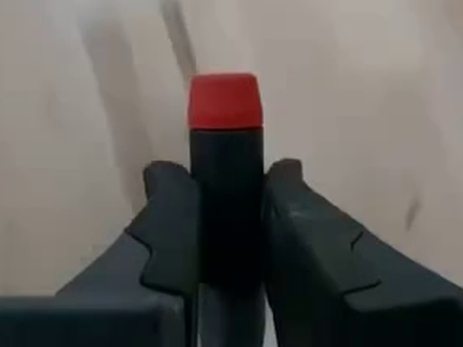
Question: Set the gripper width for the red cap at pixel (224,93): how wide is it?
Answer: 0.013 meters

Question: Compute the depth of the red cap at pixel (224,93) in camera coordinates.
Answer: 0.098 meters

